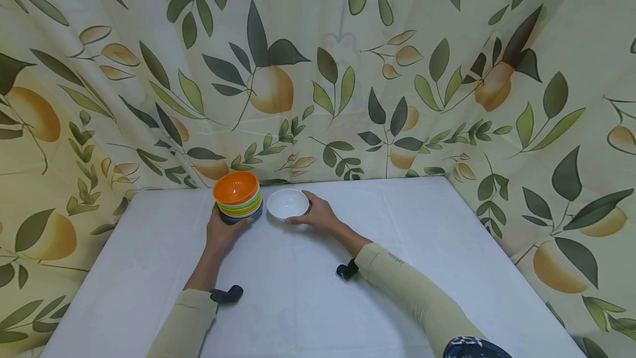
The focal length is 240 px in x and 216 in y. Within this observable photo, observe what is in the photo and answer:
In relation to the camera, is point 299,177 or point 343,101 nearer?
point 343,101

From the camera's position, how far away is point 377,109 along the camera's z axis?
0.587m

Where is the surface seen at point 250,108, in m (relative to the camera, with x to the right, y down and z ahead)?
(-0.129, -0.174, 0.531)

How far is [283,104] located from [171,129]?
28.2 centimetres

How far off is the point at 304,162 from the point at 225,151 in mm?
217

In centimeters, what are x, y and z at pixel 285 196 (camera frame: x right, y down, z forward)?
(-6.3, 5.1, 65.8)

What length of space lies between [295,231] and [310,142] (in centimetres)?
26.9

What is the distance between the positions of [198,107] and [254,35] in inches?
7.85

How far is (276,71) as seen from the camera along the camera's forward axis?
0.487 meters

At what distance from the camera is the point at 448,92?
0.545m

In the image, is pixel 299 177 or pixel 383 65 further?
pixel 299 177

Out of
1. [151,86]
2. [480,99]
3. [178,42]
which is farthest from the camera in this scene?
[480,99]

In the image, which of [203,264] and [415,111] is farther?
[415,111]

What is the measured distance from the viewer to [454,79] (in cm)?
52.5

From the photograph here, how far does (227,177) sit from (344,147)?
0.328m

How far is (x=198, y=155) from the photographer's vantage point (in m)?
0.627

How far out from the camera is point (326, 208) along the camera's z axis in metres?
0.584

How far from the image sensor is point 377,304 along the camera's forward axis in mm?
501

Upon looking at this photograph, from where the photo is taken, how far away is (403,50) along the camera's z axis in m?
0.495

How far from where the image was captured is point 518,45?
0.499 m

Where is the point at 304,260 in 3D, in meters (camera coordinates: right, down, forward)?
(-0.009, 0.217, 0.575)

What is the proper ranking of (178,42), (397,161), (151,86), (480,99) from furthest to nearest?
(397,161), (480,99), (151,86), (178,42)

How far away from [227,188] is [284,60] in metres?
0.353
